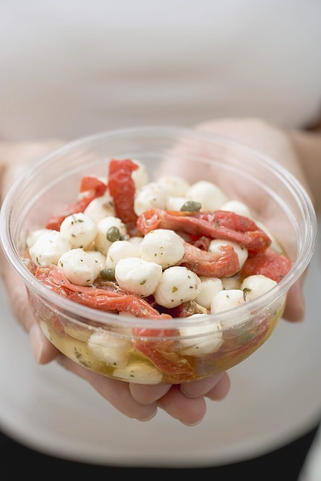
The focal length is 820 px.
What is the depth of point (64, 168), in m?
0.389
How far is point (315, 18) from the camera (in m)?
0.437
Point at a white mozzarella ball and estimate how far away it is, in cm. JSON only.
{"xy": [139, 374], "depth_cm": 30.3}
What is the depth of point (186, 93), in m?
0.454
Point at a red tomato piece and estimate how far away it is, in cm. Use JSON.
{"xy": [97, 295], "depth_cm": 30.3}
